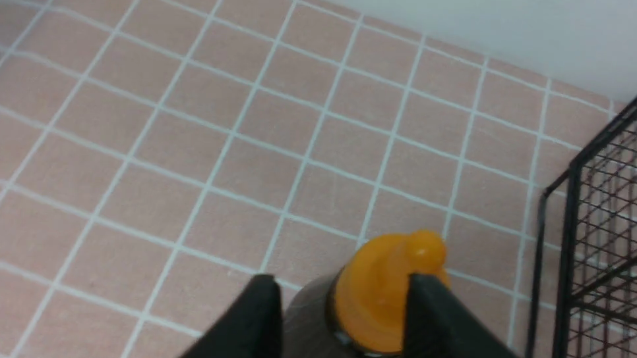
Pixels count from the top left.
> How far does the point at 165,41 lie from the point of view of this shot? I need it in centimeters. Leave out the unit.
42.5
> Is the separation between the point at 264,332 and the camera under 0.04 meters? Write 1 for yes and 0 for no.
0
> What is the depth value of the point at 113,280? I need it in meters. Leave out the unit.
0.335
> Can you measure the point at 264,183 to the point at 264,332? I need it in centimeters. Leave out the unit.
29.1
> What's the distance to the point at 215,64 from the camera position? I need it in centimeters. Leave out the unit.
42.3
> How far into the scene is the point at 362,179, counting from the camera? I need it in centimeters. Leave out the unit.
39.4
